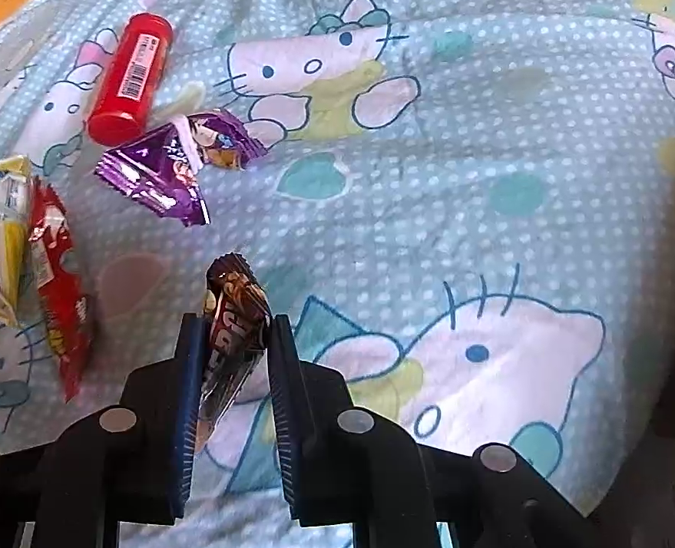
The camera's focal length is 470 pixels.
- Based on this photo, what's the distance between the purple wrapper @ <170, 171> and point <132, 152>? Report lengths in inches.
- About 0.7 in apart.
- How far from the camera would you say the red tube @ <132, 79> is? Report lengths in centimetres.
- Estimated at 22.4 cm.
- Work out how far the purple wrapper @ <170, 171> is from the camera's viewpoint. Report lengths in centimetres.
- The camera is 17.1 cm from the purple wrapper @ <170, 171>.
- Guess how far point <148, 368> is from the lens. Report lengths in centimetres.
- That's 9.5 cm.
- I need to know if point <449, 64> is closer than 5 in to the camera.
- no
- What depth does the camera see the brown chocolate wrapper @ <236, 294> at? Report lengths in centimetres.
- 12.6 cm.
